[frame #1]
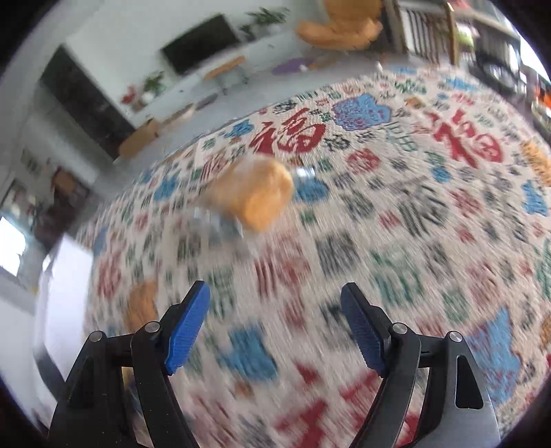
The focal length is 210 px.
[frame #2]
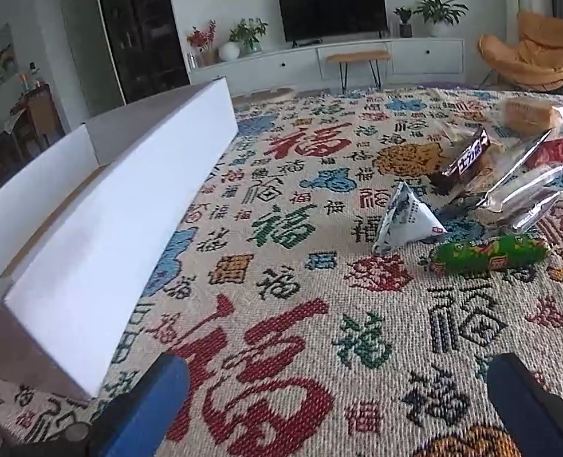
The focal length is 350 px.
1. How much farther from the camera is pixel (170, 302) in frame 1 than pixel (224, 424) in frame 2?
4.4 centimetres
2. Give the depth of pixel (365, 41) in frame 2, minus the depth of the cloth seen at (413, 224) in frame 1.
233.8 centimetres
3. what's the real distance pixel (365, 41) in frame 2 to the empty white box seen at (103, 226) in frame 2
281.9 centimetres
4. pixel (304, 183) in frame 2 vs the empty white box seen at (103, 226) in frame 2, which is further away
pixel (304, 183) in frame 2
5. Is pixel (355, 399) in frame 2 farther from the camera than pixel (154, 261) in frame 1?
no
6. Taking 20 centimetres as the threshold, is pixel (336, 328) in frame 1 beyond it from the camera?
no
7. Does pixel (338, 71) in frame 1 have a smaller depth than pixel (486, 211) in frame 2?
no
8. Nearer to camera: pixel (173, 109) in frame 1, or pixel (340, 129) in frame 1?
pixel (340, 129) in frame 1
